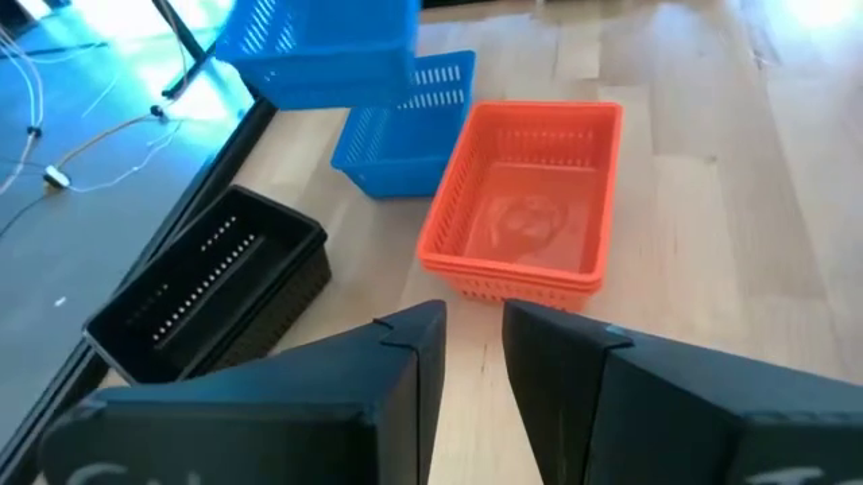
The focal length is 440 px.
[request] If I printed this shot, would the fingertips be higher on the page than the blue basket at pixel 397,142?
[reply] no
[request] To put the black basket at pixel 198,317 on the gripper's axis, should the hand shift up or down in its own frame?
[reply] down
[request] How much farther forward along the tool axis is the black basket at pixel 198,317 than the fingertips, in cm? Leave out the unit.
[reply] 22.0
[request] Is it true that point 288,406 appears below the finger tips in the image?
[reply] yes
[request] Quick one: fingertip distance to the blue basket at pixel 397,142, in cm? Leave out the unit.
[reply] 36.3
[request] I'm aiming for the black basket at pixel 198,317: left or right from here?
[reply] left
